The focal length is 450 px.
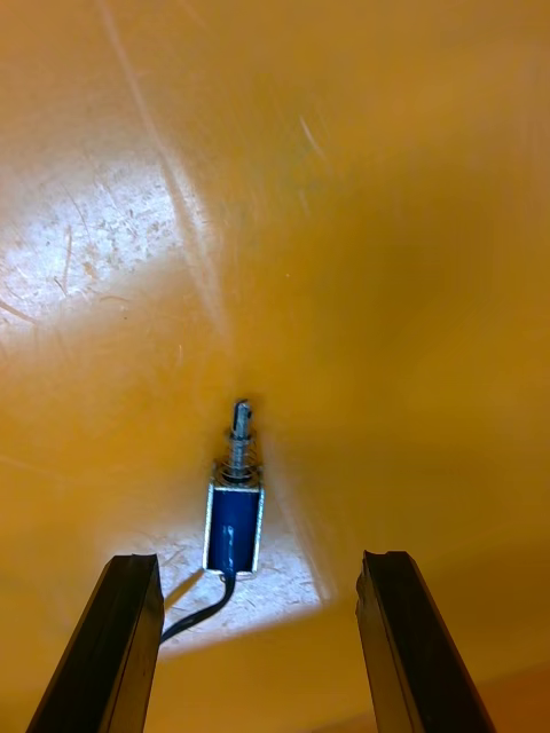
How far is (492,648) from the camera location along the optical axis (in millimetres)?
156

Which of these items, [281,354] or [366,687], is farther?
[366,687]

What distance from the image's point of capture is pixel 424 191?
4.59 inches

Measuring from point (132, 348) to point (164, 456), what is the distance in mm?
34

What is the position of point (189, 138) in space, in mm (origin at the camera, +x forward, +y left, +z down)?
(112, 19, -54)

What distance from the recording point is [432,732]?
0.062 metres

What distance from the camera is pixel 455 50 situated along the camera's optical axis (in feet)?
0.356

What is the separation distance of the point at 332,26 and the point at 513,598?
180 millimetres

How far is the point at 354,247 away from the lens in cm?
12.0

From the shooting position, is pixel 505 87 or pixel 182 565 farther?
pixel 182 565

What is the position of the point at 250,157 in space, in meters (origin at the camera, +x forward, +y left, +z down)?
(0.113, 0.003, -0.050)

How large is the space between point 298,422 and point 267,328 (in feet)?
0.097

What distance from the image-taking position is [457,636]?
0.154m

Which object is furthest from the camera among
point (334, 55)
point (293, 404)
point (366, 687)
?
point (366, 687)

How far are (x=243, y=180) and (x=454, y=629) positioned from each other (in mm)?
161

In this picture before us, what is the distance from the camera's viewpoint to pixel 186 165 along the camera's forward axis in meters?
0.113

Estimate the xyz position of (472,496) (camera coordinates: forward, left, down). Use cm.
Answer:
(14.0, -6.5, 4.4)

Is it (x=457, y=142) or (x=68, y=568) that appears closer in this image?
(x=457, y=142)

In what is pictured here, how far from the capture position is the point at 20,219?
11.6 centimetres

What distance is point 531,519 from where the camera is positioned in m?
0.143

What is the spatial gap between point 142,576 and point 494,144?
0.435ft

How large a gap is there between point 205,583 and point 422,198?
0.437 ft

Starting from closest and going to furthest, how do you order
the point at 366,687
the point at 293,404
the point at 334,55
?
1. the point at 334,55
2. the point at 293,404
3. the point at 366,687
